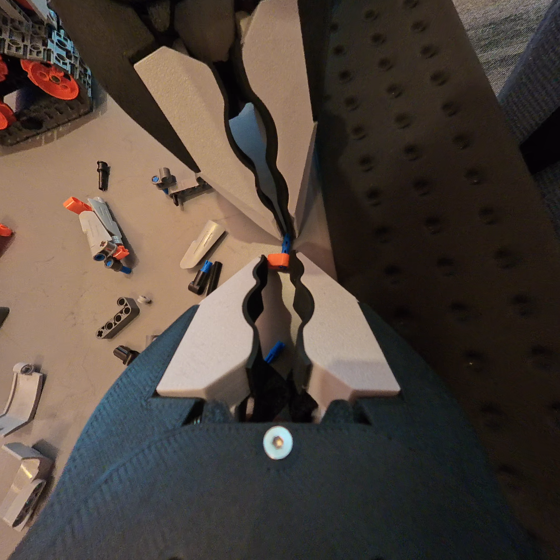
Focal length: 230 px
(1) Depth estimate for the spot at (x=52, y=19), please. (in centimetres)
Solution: About 19 centimetres.
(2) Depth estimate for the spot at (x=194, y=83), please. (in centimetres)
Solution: About 9 centimetres.
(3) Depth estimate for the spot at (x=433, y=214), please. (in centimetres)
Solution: About 12 centimetres.
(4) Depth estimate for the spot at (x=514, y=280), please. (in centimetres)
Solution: About 11 centimetres.
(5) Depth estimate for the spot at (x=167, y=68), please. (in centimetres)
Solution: About 9 centimetres.
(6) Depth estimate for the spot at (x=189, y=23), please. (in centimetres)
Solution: About 9 centimetres.
